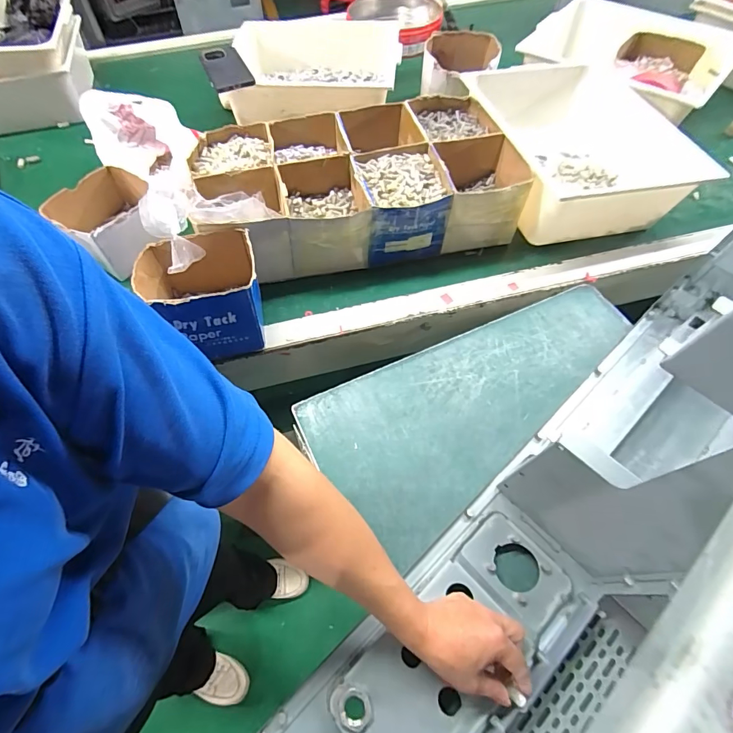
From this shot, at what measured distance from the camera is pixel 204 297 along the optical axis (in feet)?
1.55

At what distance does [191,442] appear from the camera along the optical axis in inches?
9.37

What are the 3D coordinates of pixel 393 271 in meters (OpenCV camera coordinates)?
(0.041, -0.159, 0.680)

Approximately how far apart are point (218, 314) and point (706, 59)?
1.02 m

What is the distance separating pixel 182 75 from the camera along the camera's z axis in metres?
0.96

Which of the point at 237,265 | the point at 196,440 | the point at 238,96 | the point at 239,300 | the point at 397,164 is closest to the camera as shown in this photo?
the point at 196,440

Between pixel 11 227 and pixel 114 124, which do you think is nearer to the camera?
pixel 11 227

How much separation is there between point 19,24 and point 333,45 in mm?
671

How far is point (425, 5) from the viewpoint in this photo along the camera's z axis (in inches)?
46.89

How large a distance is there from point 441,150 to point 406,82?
1.850ft

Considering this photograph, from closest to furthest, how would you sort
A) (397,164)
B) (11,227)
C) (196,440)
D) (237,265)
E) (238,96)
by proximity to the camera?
(11,227) → (196,440) → (237,265) → (397,164) → (238,96)

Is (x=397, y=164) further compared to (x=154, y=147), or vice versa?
(x=154, y=147)

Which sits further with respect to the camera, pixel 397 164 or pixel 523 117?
pixel 523 117

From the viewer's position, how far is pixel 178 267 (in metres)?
0.50

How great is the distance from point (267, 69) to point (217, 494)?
3.615 ft

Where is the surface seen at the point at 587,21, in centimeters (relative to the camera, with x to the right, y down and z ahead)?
(46.8, -74.0, 90.3)

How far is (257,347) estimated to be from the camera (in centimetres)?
57.1

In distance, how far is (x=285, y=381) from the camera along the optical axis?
65.1 centimetres

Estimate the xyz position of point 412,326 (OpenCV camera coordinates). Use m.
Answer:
(0.068, -0.063, 0.638)

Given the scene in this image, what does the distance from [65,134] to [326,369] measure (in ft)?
2.86

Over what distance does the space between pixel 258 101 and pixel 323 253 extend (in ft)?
1.56

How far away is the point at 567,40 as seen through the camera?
89.2 centimetres

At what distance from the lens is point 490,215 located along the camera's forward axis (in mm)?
645
